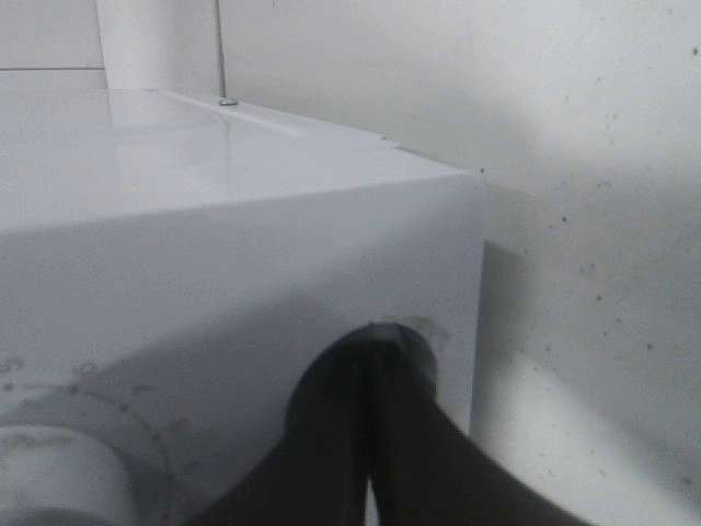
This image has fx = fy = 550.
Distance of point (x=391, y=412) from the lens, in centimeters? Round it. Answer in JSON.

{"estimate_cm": 9}

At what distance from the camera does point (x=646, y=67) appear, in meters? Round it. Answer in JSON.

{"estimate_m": 0.10}

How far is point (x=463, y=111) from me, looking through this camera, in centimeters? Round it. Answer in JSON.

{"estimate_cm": 14}

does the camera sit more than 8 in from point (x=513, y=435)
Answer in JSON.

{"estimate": false}

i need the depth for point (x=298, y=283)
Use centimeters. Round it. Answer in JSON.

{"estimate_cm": 9}

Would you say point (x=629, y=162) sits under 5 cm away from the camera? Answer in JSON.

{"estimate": false}

